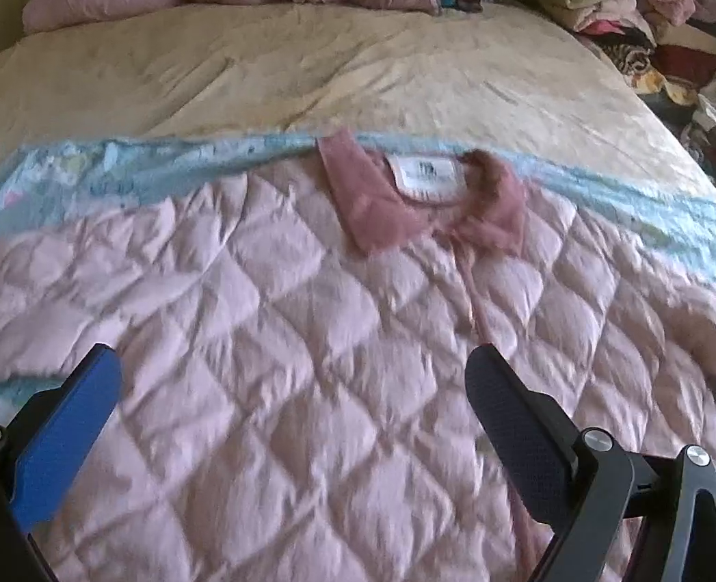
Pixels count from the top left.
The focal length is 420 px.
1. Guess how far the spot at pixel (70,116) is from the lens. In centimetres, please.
54.1
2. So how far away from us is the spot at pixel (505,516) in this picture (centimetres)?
22.9
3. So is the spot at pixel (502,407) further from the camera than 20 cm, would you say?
no
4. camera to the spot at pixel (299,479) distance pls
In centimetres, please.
23.2
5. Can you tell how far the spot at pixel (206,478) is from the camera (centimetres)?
22.4
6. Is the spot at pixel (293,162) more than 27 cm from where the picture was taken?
yes
